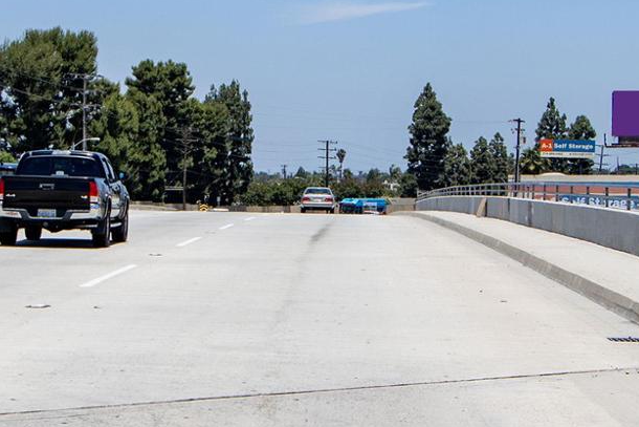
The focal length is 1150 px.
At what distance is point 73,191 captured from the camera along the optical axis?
22904mm

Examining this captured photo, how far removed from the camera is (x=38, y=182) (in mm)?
22880

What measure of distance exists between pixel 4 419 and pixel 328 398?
7.72 ft

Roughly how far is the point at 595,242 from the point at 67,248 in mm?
10940

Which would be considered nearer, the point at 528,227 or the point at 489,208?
the point at 528,227

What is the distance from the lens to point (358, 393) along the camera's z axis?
29.0ft

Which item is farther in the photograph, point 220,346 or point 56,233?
point 56,233

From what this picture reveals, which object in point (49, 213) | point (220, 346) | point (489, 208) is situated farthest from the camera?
point (489, 208)

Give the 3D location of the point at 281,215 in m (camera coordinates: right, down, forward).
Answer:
(-1.57, 0.09, 47.53)

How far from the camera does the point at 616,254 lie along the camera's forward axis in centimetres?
2114

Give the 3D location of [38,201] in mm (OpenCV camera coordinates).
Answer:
(-5576, -229, 22962)

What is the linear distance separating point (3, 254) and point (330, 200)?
188 feet

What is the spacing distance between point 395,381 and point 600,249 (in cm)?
1417

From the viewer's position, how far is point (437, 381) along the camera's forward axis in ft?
30.9

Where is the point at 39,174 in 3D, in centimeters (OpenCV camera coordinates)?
(-579, -80, 2394)

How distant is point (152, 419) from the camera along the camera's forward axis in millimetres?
7843

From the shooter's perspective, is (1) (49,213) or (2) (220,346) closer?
(2) (220,346)

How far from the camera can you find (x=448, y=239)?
30000 mm

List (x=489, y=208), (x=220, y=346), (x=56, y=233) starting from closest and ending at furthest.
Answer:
1. (x=220, y=346)
2. (x=56, y=233)
3. (x=489, y=208)

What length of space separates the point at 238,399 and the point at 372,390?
109cm

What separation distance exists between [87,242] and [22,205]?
8.35 feet

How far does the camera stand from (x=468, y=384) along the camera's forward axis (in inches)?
365

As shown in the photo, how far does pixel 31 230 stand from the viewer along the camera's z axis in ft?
82.5
